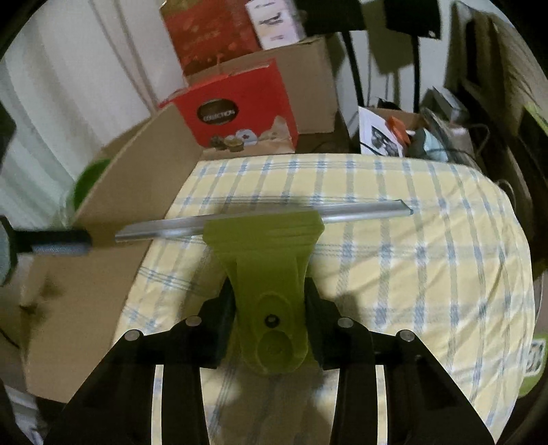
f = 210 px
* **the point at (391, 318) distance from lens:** 11.0 cm
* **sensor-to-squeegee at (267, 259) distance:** 10.2 cm
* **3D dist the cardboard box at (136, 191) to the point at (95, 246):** 7.3 cm
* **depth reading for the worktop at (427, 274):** 11.6 cm
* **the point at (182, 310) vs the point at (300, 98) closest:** the point at (182, 310)
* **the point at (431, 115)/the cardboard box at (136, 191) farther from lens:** the point at (431, 115)
